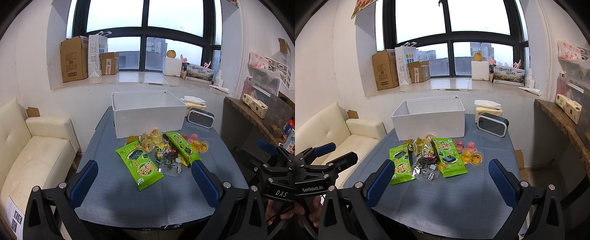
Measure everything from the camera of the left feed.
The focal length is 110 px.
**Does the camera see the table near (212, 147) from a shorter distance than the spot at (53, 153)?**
yes

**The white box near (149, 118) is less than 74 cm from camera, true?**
yes

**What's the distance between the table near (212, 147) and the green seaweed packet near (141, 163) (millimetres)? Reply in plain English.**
In the real scene, the table near (212, 147) and the green seaweed packet near (141, 163) are separated by 300 mm, point to point.

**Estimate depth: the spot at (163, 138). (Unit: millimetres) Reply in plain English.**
The spot at (163, 138) sits 387 mm from the camera.

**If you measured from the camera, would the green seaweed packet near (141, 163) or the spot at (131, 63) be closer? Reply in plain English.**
Comparing how far the green seaweed packet near (141, 163) and the spot at (131, 63) are from the camera, the nearer is the green seaweed packet near (141, 163).

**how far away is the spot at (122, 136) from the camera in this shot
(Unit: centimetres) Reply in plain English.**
The spot at (122, 136) lies at roughly 42 cm from the camera.

